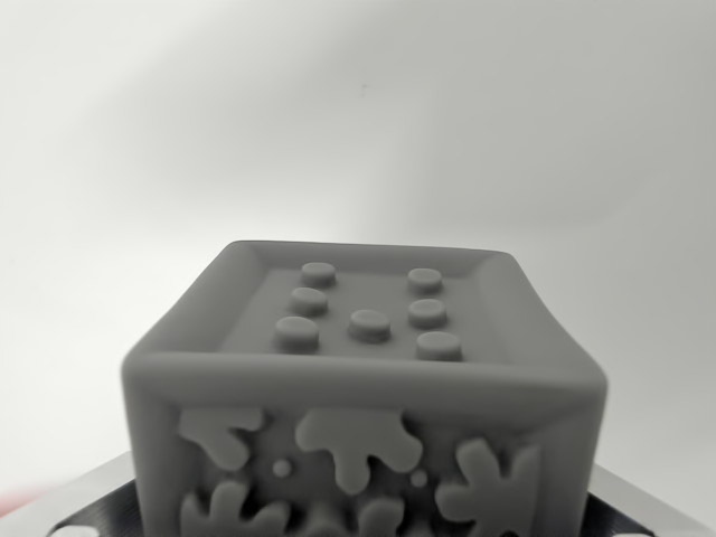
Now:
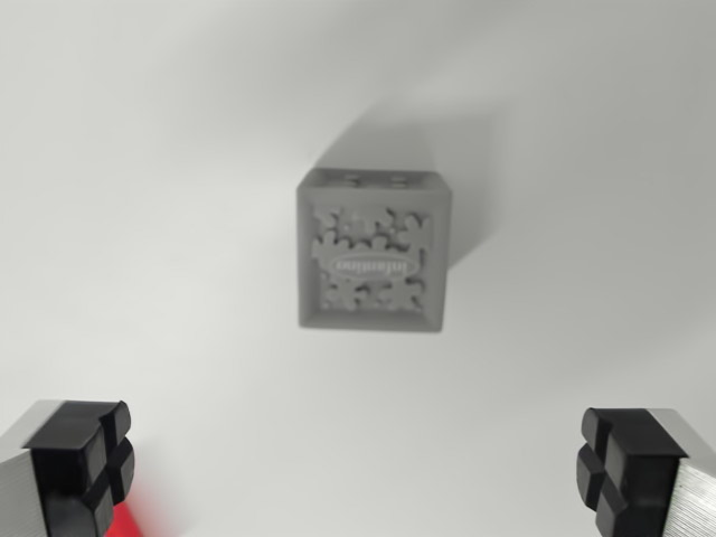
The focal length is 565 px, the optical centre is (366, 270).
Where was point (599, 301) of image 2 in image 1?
out of view
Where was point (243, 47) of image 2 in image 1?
out of view
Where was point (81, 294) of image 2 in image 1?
[38, 269]
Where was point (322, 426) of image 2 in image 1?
hidden
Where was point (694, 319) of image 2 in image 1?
out of view
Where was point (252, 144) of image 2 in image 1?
[286, 69]
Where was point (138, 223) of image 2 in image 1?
[120, 173]
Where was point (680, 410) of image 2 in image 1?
out of view
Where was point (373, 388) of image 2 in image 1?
hidden
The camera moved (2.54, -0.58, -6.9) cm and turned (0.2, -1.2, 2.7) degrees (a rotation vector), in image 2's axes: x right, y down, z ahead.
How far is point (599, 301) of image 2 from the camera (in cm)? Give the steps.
In image 1: out of view, so can't triangulate
Depth ≈ 26.3 cm
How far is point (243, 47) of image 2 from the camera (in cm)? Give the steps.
In image 1: out of view, so can't triangulate
Depth ≈ 23.2 cm
